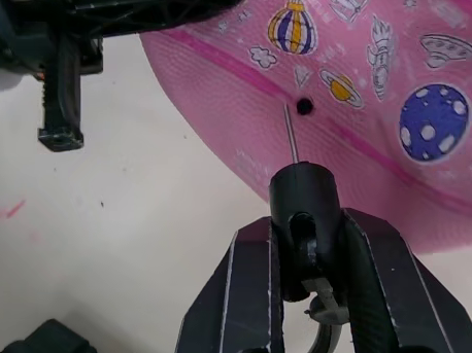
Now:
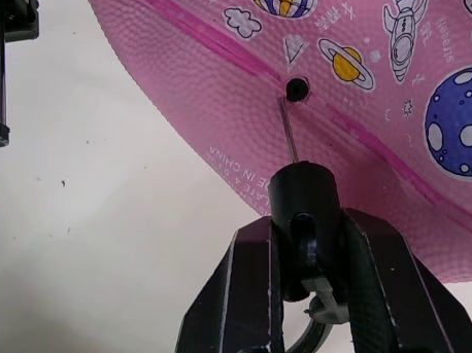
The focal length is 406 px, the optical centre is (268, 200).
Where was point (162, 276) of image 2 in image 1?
[189, 282]
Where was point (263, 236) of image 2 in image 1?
on the gripper
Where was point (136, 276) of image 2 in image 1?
[167, 283]
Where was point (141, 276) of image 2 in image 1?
[171, 283]
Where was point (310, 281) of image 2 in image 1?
on the gripper
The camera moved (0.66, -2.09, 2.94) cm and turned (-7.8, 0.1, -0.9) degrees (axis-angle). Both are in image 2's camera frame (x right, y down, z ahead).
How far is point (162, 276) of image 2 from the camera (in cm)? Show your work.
Match in image 1: (189, 282)
Lens distortion: small
Without the rotation = (189, 282) rotated by (7.8, -0.1, 0.9) degrees = (189, 224)
Disparity in y = 224 - 276 = -52 px
Pixels from centre = 224 - 200 = 24 px
Depth = (focal length * move down - pixels from centre * move ahead) / disparity = (406 * (-2.09) - 24 * 2.94) / (-52) = (-848.54 - 70.56) / (-52) = -919.1 / (-52) = 17.7 cm
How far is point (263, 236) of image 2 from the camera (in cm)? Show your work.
Match in image 1: it moves with the camera, so can't triangulate
Depth ≈ 8.5 cm
